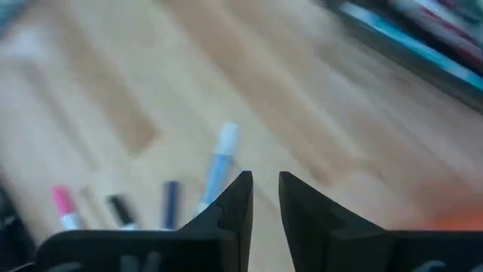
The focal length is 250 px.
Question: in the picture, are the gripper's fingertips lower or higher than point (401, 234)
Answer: higher

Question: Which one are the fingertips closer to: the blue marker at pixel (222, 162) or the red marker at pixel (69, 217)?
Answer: the blue marker

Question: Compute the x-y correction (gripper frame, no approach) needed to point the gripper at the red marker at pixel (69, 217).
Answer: 0.212 m left; 0.132 m down

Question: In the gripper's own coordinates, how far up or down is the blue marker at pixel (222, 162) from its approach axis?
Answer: 0.048 m down

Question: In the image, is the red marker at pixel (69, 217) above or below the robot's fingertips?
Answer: below

